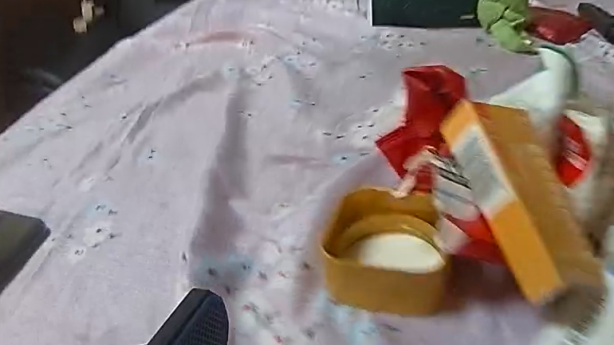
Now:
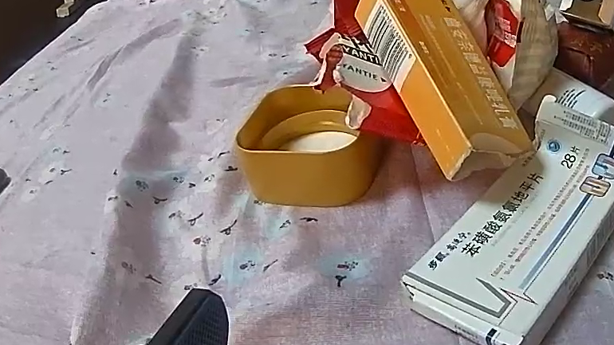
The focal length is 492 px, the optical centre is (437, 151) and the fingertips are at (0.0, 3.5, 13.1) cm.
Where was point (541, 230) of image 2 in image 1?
out of view
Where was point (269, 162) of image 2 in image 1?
[359, 275]
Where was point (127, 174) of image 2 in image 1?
[199, 262]
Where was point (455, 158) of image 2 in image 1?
[544, 290]
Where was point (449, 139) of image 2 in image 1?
[539, 273]
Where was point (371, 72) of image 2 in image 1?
[461, 196]
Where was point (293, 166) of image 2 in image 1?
[383, 280]
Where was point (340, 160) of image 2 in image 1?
[427, 278]
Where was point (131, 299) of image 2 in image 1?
out of view
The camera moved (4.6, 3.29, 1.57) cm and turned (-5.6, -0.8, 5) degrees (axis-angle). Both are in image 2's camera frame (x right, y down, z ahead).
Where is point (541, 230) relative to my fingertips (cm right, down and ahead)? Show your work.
In image 1: out of view, so can't triangulate
Estimated depth ≈ 18.7 cm
Right of the camera ≈ 4.1 cm
Down from the camera ≈ 3.1 cm
Offset = (right, down, depth) - fingertips = (4.1, 3.1, 18.7) - (0.0, 3.5, 13.1) = (4.1, -0.4, 5.6) cm
Between the fingers? no
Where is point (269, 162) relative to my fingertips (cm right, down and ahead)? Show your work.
In image 1: (359, 275)
Lens distortion: small
Without the rotation = (359, 275) rotated by (5.6, 0.8, -5) degrees = (376, 231)
Disparity in x = 376 - 269 = 107 px
Pixels from centre = 376 - 437 = -61 px
Depth = (focal length × move right - pixels from centre × move ahead) / disparity = (492 × 4.6 - (-61) × 1.57) / 107 = (2263.2 - (-95.77)) / 107 = 2358.97 / 107 = 22.0 cm
Right of the camera ≈ -7.9 cm
Down from the camera ≈ 0.5 cm
Offset = (right, down, depth) - fingertips = (-7.9, 0.5, 22.0) - (0.0, 3.5, 13.1) = (-7.9, -3.0, 8.9) cm
Between the fingers? no
